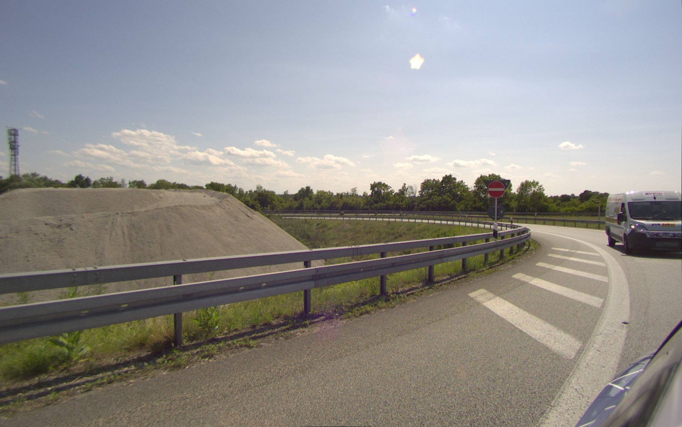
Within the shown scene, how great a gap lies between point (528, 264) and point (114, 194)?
43.3 metres

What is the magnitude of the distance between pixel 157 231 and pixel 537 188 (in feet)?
245

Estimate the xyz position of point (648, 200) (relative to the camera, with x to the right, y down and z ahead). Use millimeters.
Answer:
(12375, -333, 13979)

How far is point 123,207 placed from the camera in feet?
129

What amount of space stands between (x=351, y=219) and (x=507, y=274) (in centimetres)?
6417

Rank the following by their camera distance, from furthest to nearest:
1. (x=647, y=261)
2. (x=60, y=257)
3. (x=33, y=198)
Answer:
(x=33, y=198) → (x=60, y=257) → (x=647, y=261)

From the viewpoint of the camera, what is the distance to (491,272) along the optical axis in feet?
31.3

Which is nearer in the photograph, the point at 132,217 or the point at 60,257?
the point at 60,257

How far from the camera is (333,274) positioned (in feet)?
118

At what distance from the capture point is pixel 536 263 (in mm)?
10993

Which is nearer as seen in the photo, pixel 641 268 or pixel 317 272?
pixel 641 268

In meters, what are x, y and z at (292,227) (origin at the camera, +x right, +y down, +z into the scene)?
(-8.45, 3.36, 68.45)

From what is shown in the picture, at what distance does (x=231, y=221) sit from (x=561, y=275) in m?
34.4

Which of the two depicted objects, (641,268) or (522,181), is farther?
(522,181)

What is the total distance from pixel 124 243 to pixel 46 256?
17.0 ft

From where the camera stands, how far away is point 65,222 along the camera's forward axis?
30.3 m

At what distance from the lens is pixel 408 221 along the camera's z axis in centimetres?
6181

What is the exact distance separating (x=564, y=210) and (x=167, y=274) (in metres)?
73.3

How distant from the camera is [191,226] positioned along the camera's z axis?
112 ft

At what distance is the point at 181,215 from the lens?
34.8m

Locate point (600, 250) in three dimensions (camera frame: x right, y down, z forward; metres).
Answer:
(11.07, 1.65, 14.82)

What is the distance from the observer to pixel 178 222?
111 ft

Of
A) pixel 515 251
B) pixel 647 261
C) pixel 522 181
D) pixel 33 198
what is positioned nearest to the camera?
pixel 647 261
